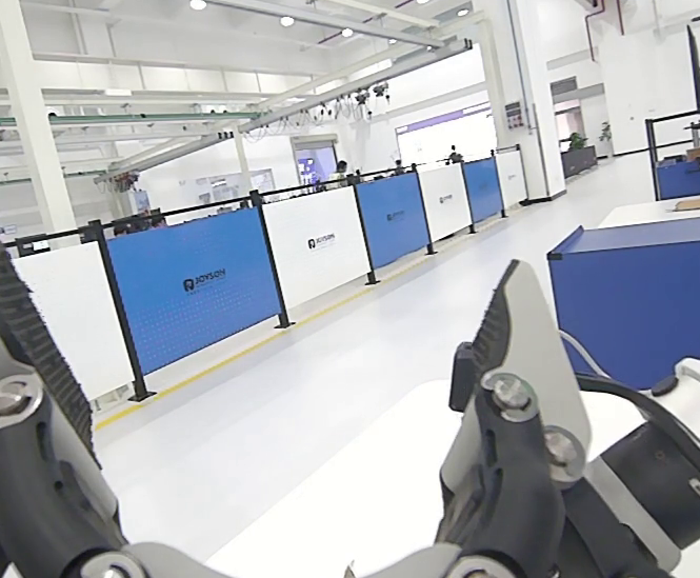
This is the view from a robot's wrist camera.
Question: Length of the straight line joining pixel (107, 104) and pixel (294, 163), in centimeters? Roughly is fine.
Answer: Roughly 281 cm in a straight line.

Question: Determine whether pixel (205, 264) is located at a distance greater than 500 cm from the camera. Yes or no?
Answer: no

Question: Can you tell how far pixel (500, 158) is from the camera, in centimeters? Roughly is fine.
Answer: Maybe 735 cm.

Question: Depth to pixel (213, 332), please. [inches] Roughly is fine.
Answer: It's 136 in away.

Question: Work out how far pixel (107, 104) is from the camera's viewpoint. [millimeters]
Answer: 6668 mm from the camera.

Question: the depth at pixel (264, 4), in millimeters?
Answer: Roughly 5355 mm.

